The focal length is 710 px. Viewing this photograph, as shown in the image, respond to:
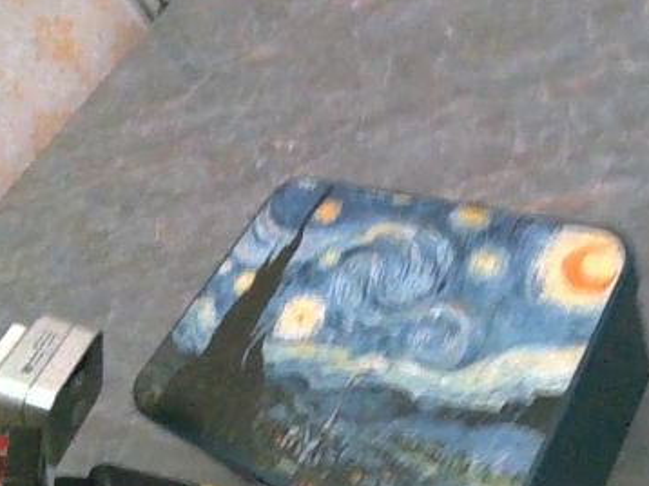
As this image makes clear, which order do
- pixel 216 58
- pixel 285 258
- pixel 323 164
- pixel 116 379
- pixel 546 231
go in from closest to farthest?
pixel 546 231
pixel 285 258
pixel 116 379
pixel 323 164
pixel 216 58

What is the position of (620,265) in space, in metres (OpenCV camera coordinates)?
(0.099, 0.007, 0.229)

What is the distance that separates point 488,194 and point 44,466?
25.8cm

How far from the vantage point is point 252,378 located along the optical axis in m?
0.272

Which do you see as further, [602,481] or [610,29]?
[610,29]

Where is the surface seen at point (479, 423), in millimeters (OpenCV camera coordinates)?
(49, 56, 217)

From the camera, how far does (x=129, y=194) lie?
21.81 inches

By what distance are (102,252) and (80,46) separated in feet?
1.169

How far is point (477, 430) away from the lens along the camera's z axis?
215 mm

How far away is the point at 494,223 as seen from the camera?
26.5 cm

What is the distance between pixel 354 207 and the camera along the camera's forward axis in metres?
0.308

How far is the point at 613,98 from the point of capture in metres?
0.386

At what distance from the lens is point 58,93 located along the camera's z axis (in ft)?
2.517

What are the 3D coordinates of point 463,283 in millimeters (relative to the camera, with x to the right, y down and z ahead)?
(51, 15, 255)

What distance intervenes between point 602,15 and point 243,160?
258 mm

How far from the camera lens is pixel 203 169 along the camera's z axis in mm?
529

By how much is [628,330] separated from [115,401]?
0.957 feet

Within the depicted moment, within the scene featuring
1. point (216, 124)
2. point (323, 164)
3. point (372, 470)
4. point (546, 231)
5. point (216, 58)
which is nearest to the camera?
point (372, 470)

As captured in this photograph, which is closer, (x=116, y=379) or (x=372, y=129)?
(x=116, y=379)

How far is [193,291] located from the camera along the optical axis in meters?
0.443

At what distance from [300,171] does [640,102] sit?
21.5 cm

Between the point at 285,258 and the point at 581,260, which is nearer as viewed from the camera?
the point at 581,260

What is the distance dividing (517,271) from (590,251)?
0.026 m
